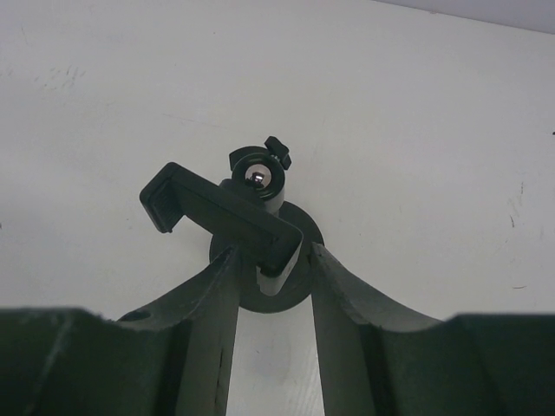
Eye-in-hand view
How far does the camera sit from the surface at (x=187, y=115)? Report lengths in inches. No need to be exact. 16 in
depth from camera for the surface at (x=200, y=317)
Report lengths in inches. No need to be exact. 3 in
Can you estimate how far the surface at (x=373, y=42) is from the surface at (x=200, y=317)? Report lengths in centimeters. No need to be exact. 46 cm
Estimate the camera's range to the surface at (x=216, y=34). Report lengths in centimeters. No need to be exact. 44 cm
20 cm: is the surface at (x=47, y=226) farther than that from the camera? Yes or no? yes
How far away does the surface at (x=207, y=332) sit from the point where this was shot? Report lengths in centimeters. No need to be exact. 8 cm
